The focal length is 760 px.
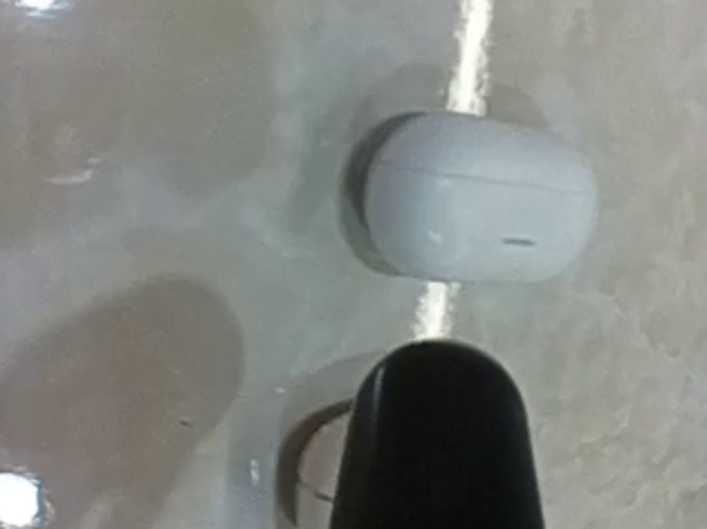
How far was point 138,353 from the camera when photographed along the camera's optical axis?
0.517 feet

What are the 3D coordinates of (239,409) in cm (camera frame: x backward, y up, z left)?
(-17.4, -3.4, 2.7)

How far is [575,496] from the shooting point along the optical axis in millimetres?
258

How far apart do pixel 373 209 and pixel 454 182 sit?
0.74 inches

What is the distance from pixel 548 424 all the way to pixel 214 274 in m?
0.129

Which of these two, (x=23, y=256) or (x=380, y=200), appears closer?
(x=23, y=256)

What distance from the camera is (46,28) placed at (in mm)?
131

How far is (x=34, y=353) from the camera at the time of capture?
0.477 feet

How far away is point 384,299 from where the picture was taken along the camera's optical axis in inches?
7.47

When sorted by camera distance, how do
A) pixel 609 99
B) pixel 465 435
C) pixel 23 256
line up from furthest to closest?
pixel 609 99 → pixel 23 256 → pixel 465 435

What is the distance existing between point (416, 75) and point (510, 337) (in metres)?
0.083

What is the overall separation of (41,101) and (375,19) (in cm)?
7.7

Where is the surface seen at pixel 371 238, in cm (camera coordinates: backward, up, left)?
(-18.2, 0.6, -0.4)

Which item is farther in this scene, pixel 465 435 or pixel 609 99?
pixel 609 99

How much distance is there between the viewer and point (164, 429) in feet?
0.543

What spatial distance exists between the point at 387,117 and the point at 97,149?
0.069 m

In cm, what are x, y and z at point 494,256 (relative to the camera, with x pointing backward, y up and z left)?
(-17.7, 0.2, -3.3)

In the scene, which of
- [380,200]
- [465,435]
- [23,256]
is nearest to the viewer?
[465,435]

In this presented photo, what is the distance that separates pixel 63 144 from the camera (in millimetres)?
139

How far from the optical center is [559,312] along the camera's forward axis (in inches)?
8.98

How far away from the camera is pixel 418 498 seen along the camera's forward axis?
7.9cm

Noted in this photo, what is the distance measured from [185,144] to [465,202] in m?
0.062
